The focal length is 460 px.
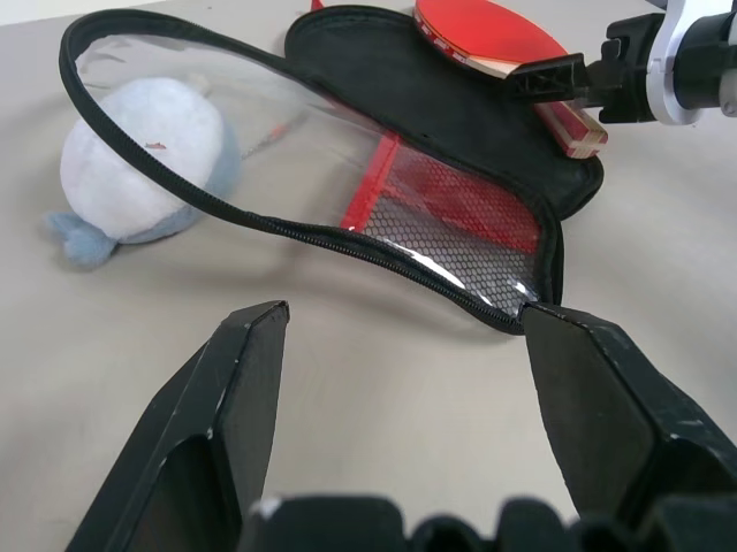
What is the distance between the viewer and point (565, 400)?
8.1 cm

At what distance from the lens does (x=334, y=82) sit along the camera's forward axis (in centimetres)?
30.3

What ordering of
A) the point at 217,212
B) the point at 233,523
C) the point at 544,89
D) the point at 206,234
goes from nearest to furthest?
the point at 233,523 → the point at 217,212 → the point at 206,234 → the point at 544,89

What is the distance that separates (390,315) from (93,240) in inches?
5.51

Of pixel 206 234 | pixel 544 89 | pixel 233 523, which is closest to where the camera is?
pixel 233 523

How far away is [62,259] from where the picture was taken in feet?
0.672

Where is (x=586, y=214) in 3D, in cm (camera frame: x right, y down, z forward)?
(14.1, -4.1, 29.2)

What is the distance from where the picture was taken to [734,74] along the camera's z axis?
0.218 metres

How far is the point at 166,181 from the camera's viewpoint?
0.544 ft

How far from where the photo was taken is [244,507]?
0.223ft

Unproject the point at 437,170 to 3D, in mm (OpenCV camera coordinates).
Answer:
(39, -61, 256)

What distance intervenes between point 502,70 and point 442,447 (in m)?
0.292

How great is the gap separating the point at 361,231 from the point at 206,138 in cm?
8.0

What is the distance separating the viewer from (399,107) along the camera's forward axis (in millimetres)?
319

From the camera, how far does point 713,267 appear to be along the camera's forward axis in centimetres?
28.3

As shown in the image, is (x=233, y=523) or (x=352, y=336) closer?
(x=233, y=523)

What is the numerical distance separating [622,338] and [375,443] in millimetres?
126

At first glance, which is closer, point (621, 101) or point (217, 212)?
point (217, 212)

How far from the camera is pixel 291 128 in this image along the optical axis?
28.7 centimetres

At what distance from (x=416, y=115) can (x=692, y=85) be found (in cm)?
16.0

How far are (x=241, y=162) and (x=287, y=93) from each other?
7.5cm

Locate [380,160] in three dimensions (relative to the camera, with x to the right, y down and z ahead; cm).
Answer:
(0.7, -6.3, 24.5)

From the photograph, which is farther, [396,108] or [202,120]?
[396,108]
